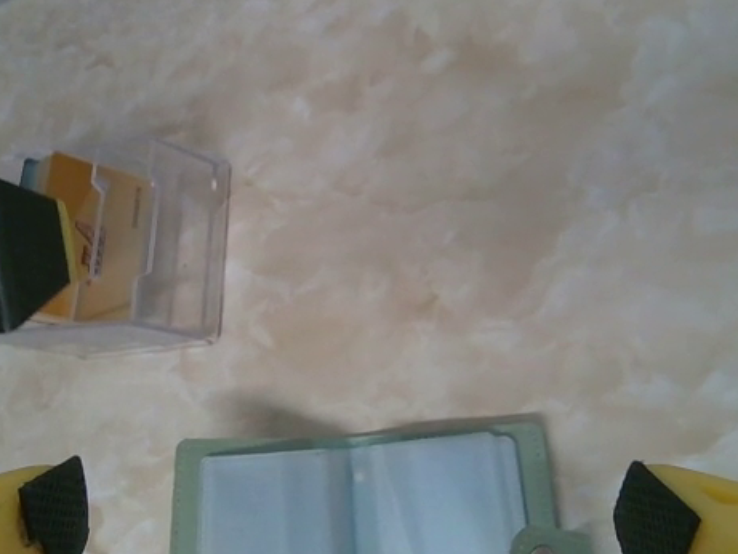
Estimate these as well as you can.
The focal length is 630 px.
- Range to the sage-green card holder located at 360,543?
- 26 centimetres
- How much distance separates the camera from the point at 647,380?
- 24 centimetres
- What's the depth to the point at 192,517?
- 26 centimetres
- Checking: how far is the point at 309,4 from my camera right now?
- 37 centimetres
- Which would the camera see as farther away: the point at 428,469 or the point at 389,181?
- the point at 389,181
- What distance separates the point at 98,274 from the camera?
- 32 centimetres
- The point at 383,383 — depth?
- 29 centimetres
